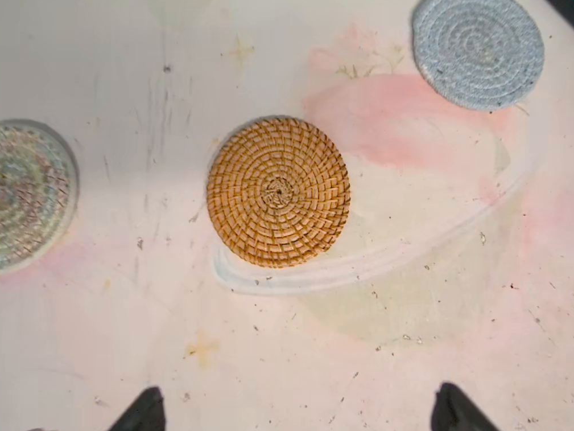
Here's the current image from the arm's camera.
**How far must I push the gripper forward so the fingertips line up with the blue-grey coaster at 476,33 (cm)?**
27.9

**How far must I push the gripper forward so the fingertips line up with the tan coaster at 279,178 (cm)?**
20.2

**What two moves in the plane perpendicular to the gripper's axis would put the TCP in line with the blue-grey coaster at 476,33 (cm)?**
right 15.6 and up 4.4

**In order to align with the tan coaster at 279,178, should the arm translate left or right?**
left

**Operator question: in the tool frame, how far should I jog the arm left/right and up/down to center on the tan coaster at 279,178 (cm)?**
left 1.1 and down 4.6

